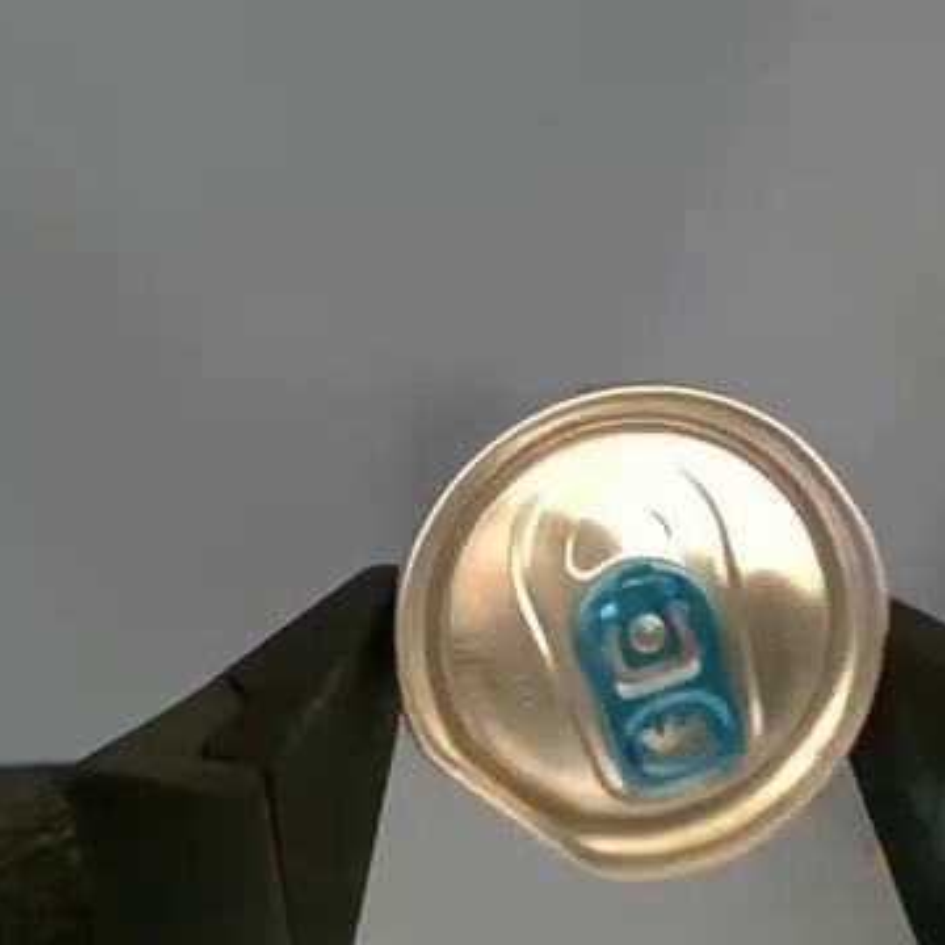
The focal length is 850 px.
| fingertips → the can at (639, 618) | 19 mm |
